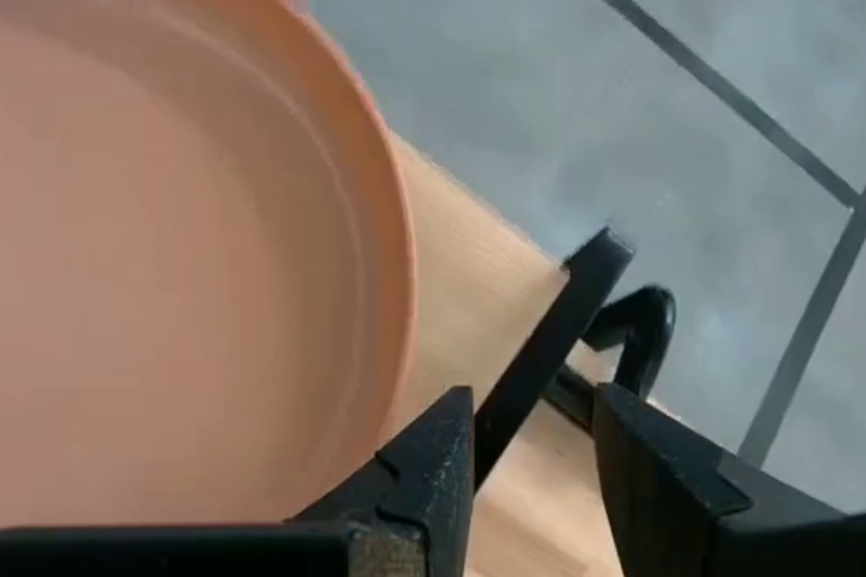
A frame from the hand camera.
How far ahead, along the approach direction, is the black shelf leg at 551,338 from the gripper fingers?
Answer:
3.8 centimetres
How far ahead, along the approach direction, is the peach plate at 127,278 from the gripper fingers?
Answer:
4.4 centimetres
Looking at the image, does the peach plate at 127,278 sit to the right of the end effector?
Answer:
No
